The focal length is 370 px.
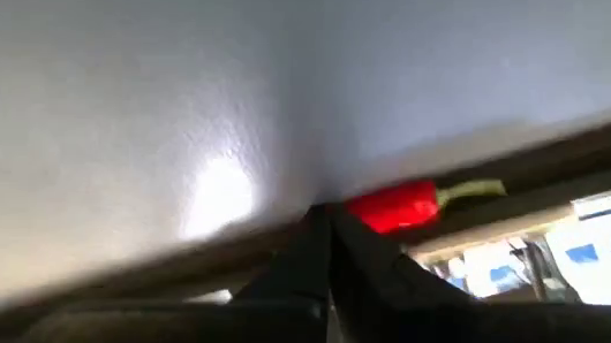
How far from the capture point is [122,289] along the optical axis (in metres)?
0.134

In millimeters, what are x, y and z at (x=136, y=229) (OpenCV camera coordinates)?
(-43, 15, 93)

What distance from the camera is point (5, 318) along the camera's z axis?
14.9 cm

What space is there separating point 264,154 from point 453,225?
76 mm

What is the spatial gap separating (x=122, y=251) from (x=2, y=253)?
0.094 ft

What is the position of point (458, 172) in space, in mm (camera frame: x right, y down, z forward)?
(44, 0, 110)

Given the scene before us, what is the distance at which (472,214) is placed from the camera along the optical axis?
12.0 cm

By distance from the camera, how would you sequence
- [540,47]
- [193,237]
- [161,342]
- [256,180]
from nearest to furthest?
[161,342], [540,47], [256,180], [193,237]

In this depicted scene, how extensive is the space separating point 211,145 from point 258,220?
51 millimetres

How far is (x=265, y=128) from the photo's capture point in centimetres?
6.0

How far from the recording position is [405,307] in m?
0.056

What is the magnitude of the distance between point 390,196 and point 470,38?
0.065 metres

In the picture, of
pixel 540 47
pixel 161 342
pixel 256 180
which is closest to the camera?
pixel 161 342

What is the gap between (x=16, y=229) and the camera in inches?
2.96

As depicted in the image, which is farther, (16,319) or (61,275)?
(16,319)

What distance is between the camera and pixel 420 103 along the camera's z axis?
64mm

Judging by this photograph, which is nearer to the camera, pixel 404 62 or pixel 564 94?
pixel 404 62

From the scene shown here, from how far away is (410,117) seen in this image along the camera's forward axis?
2.74 inches

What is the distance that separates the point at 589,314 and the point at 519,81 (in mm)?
43

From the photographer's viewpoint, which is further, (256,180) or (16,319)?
(16,319)

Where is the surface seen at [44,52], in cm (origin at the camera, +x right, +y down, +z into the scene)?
(-2.6, -1.2, 3.5)

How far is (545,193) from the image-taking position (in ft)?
0.385

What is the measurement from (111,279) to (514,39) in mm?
139
